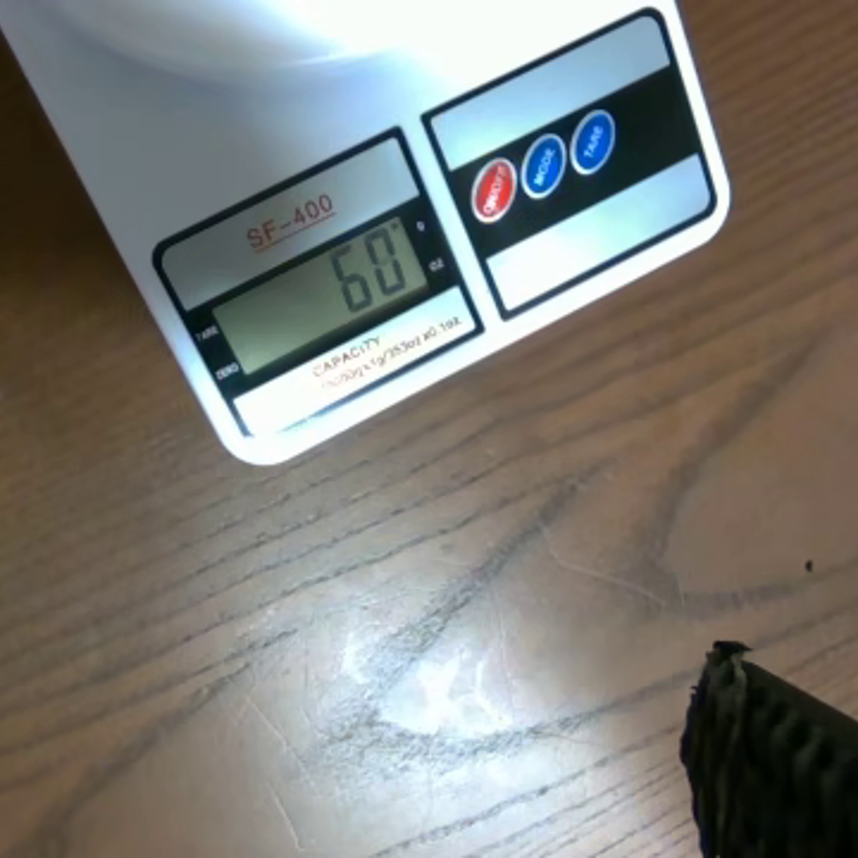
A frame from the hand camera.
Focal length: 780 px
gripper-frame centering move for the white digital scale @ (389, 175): 13 millimeters right and 45 millimeters up
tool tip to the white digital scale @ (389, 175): 133 millimeters
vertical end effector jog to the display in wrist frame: 21 millimeters up
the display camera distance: 192 millimeters
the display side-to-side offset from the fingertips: 6 millimeters right
